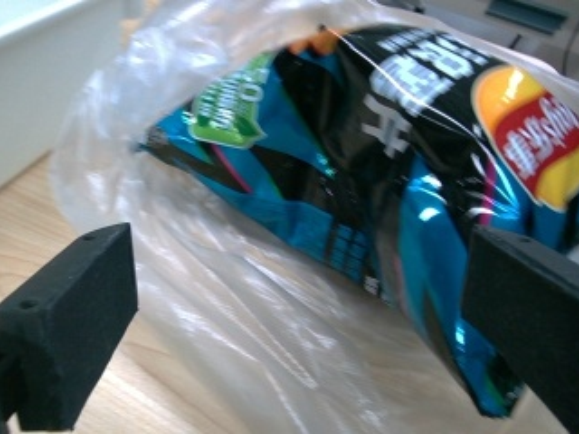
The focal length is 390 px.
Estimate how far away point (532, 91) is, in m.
0.142
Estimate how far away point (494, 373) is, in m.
0.111
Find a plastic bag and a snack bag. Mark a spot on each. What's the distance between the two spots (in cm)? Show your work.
Plastic bag: at (324, 393), depth ≈ 16.6 cm
Snack bag: at (380, 140), depth ≈ 14.9 cm
Offset in the image plane ≈ 10.6 cm
Depth offset = 16.6 - 14.9 = 1.7 cm
Distance = sqrt(offset in the image plane^2 + depth offset^2) = sqrt(10.6^2 + 1.7^2) = 10.7 cm
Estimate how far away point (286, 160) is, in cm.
18.7
